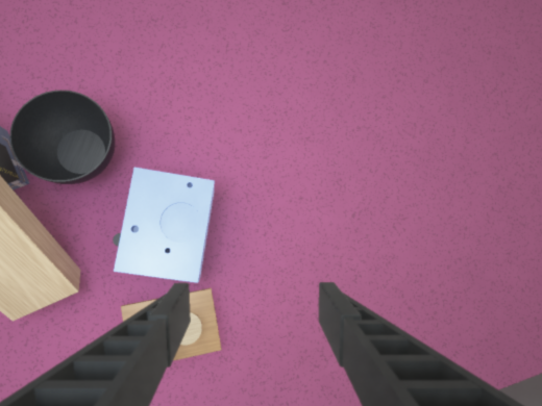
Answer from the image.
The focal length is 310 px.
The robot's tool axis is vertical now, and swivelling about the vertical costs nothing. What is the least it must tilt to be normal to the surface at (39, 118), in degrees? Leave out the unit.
71
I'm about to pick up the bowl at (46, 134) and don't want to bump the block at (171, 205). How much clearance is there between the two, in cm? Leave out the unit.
3.5
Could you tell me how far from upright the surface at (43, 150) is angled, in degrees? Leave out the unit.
36
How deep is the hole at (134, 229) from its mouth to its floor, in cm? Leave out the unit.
1.1
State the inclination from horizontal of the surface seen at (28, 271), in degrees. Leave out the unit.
42
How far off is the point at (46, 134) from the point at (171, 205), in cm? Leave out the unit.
19.7
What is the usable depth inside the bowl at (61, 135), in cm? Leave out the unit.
5.5
